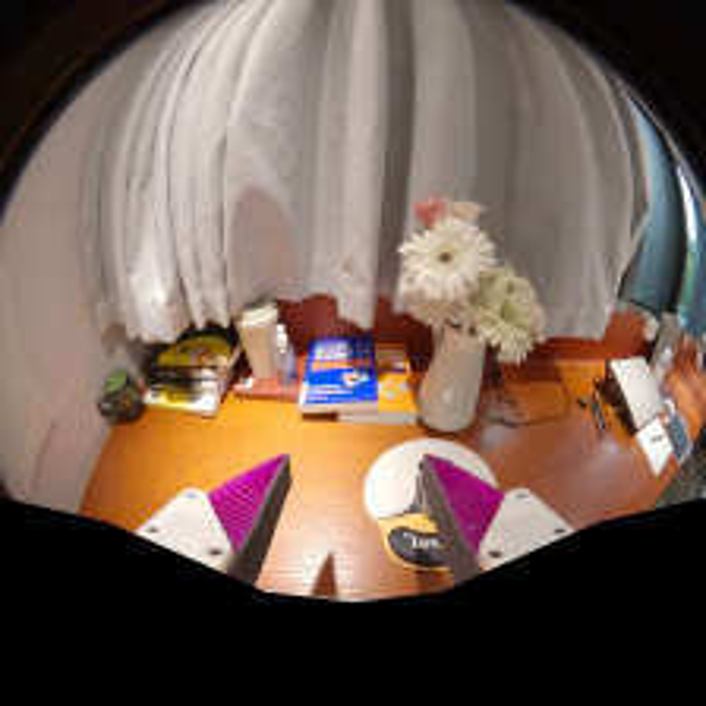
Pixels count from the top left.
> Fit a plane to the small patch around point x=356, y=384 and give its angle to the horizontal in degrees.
6
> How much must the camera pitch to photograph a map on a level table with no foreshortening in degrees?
53
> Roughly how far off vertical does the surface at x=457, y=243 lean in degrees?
28
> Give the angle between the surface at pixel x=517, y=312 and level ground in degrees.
52
